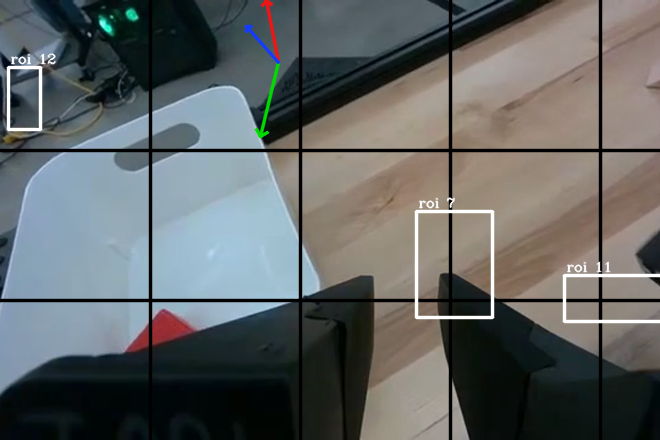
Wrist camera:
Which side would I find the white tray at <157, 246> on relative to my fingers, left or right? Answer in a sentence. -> The lateral correction needed for the white tray at <157, 246> is to the left.
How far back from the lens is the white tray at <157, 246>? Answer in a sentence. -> The white tray at <157, 246> lies at roughly 0.292 m from the camera.
